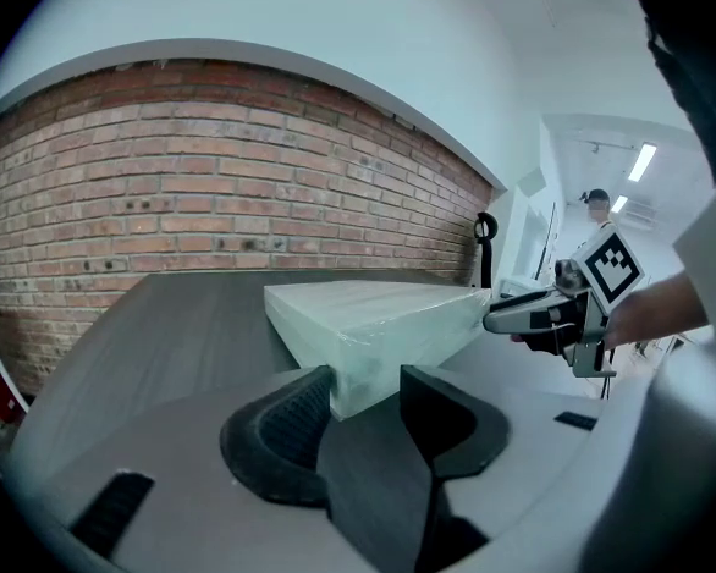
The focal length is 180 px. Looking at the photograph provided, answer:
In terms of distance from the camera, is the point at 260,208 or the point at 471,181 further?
the point at 471,181

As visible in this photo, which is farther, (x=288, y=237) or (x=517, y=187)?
(x=517, y=187)

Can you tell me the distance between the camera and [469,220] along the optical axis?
109.9 cm

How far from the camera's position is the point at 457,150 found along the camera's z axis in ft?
2.38

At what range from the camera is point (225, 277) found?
49.6cm

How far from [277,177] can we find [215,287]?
1.257 feet

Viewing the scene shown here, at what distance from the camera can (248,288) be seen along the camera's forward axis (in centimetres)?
45.8

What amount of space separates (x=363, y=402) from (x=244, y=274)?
577mm

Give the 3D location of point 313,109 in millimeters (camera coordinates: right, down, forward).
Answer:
(-160, -597, 464)

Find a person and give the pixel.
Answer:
(596, 198)

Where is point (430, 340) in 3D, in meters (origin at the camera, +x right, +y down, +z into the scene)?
(0.058, 0.044, 0.140)

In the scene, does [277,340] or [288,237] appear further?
[288,237]

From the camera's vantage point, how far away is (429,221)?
0.91 meters

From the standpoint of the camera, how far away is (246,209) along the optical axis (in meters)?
0.51

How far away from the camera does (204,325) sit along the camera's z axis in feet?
0.94

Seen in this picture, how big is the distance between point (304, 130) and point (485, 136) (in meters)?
0.98

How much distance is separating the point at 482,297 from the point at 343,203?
23.67 inches

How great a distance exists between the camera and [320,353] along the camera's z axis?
0.12 m
